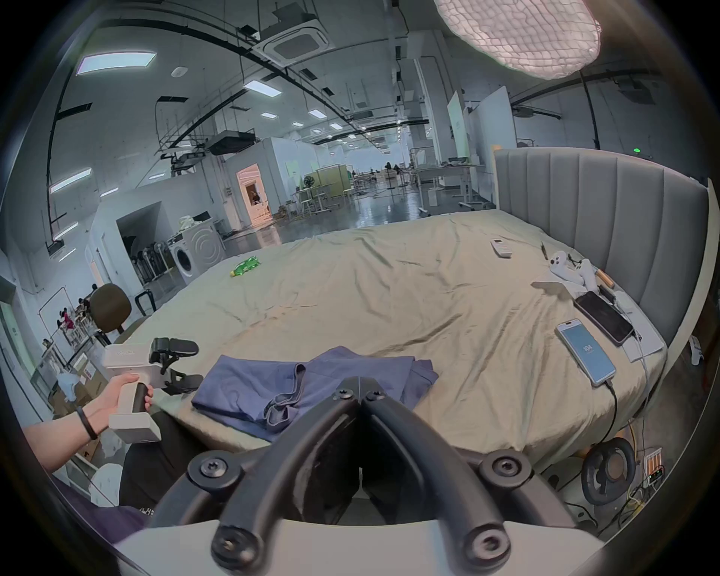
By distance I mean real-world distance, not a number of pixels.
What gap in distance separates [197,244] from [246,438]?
2.962 m

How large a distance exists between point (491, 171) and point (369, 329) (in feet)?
12.127

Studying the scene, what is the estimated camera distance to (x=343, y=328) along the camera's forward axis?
1.492ft

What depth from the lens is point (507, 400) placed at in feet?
0.750

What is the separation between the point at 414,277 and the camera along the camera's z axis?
57.8cm

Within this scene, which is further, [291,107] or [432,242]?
[291,107]

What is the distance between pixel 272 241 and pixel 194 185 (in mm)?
5047

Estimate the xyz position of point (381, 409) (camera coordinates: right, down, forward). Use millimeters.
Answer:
(9, 49, 77)

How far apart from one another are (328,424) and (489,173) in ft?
13.274

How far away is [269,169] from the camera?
239.22 inches

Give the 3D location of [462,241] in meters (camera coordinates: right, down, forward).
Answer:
(0.380, -0.175, 0.724)

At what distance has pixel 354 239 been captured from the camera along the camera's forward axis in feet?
3.289

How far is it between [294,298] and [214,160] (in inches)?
327.31

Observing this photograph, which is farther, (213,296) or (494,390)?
(213,296)

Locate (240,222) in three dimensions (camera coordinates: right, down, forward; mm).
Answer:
(-4453, -2442, 6921)

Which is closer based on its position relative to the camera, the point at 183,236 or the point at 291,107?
the point at 183,236

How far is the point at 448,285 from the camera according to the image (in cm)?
50.8

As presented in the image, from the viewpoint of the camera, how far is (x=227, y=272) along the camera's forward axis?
1.090 metres

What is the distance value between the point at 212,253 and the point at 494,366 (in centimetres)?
328.1

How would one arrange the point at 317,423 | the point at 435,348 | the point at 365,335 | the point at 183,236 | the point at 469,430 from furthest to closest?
the point at 183,236, the point at 365,335, the point at 435,348, the point at 469,430, the point at 317,423

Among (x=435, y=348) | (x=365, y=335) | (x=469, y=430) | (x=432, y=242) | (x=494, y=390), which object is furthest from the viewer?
(x=432, y=242)

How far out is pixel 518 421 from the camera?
195mm

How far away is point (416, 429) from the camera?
6.3 cm
